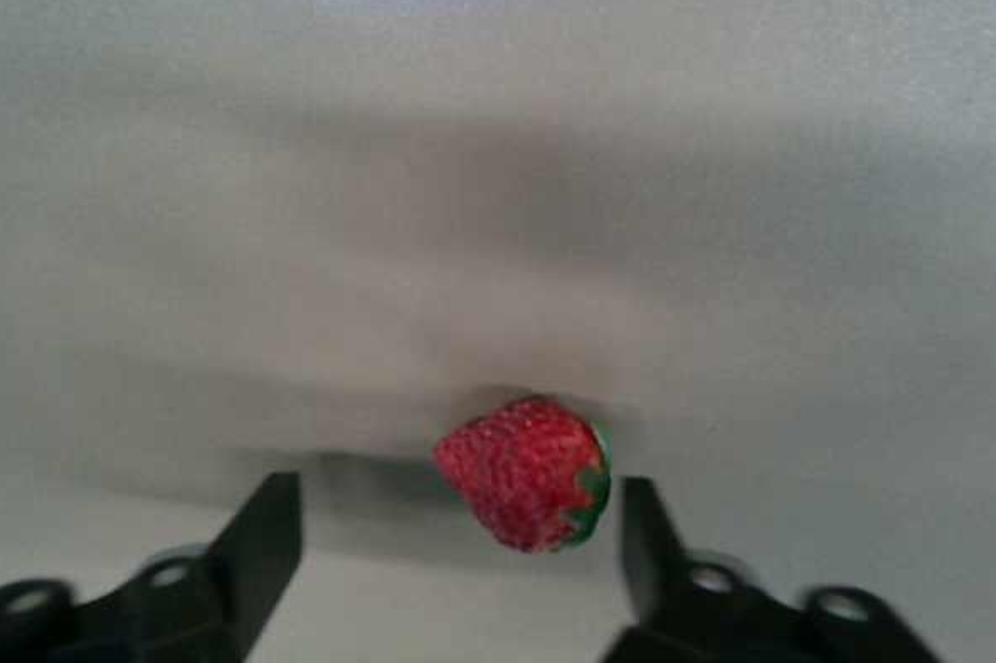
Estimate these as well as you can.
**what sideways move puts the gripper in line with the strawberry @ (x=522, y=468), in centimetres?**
1.3 cm right

